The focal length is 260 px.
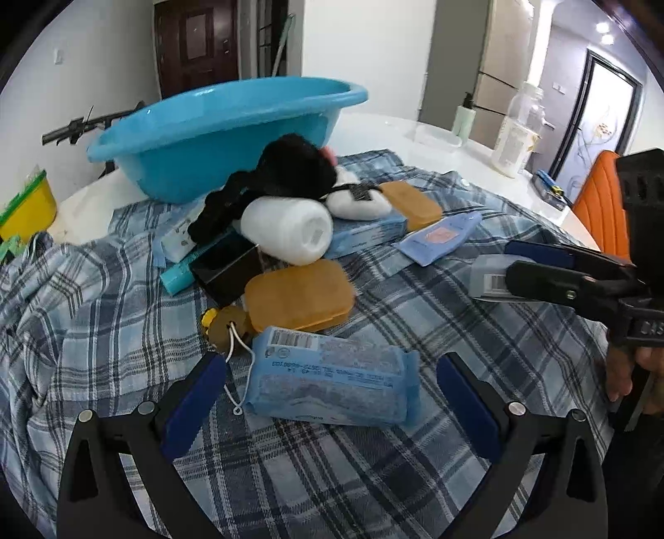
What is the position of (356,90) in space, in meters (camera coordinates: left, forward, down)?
(-0.026, 0.212, -0.198)

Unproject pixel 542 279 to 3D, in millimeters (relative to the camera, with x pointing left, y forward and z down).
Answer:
(-108, 97, 0)

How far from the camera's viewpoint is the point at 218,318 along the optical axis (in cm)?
13.0

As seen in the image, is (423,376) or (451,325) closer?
(423,376)

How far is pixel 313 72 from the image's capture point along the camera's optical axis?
1128 mm

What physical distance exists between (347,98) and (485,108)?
5.508 feet

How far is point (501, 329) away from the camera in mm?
148

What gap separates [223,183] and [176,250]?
0.083 m

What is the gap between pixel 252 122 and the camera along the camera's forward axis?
13.8cm

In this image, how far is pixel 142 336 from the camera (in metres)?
0.135

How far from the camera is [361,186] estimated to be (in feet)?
0.539

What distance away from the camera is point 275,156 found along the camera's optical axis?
5.87 inches

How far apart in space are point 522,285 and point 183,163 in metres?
0.247

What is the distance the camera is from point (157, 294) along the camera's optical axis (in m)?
0.156

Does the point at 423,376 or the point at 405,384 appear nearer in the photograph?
the point at 405,384

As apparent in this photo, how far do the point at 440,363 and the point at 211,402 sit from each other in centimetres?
9.7

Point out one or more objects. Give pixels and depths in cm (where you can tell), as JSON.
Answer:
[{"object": "orange chair", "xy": [597, 203]}, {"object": "black plush toy", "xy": [290, 170], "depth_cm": 15.1}, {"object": "yellow tub", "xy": [25, 209]}, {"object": "white bottle", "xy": [288, 230], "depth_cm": 13.5}, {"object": "amber case", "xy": [299, 296], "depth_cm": 14.1}, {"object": "blue tissue pack", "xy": [332, 377], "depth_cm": 10.4}]

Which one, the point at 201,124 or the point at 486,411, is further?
the point at 201,124
